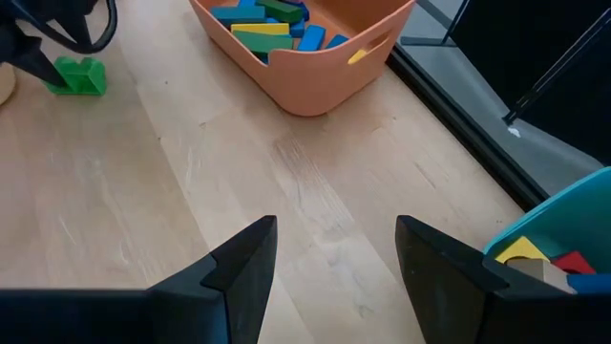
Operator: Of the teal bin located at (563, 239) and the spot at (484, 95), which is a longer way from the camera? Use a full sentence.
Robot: Of the teal bin located at (563, 239) and the spot at (484, 95), the camera is farther from the spot at (484, 95).
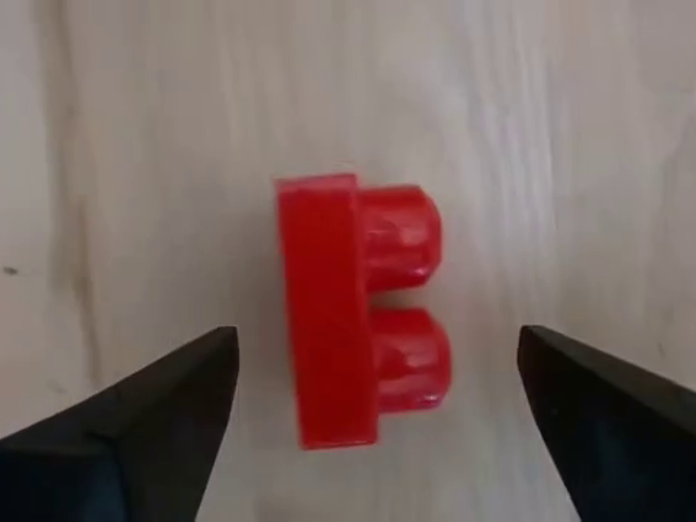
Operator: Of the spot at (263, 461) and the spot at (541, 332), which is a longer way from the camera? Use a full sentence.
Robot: Of the spot at (263, 461) and the spot at (541, 332), the camera is farther from the spot at (263, 461).
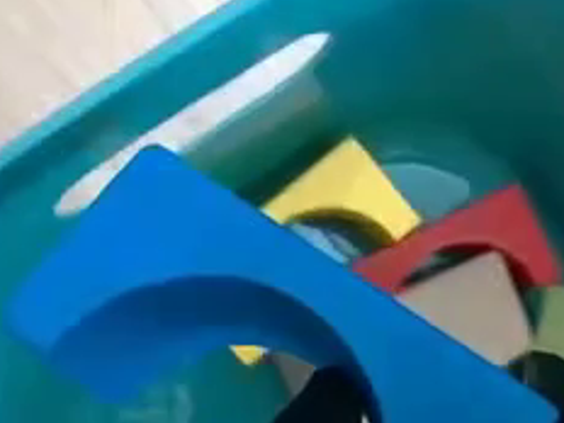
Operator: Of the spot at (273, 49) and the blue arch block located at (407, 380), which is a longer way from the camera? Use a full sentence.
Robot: Of the spot at (273, 49) and the blue arch block located at (407, 380), the camera is farther from the spot at (273, 49).
